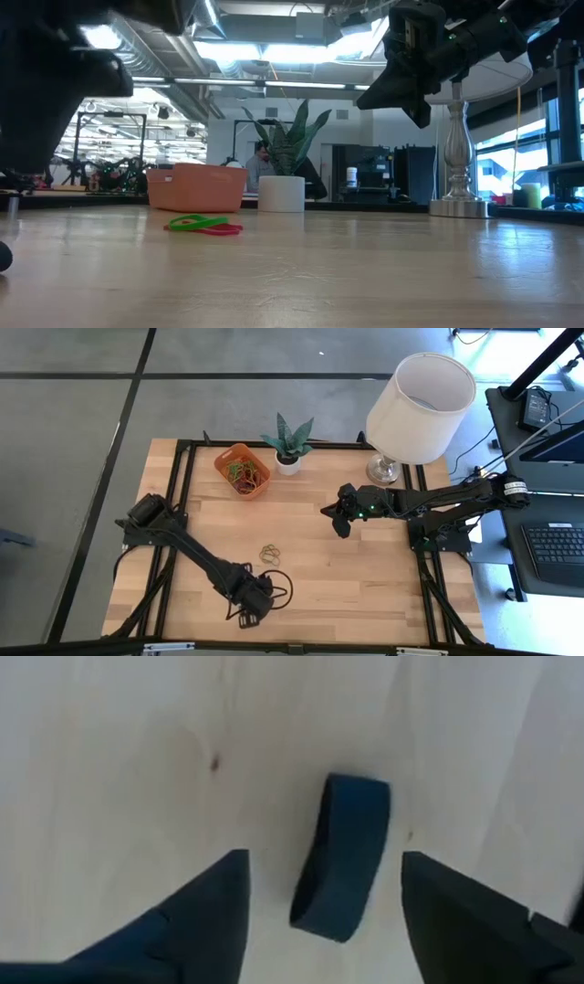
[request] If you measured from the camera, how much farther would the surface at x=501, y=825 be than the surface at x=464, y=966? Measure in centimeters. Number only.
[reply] 8.5
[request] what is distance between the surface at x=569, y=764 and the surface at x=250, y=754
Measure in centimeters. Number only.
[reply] 11.0
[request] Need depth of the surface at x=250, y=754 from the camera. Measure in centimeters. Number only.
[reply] 14.2
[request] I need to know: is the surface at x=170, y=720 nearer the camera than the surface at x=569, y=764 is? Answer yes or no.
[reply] yes
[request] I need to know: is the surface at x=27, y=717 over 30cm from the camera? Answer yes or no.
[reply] no
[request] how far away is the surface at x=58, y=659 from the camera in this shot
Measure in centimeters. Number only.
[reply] 12.5
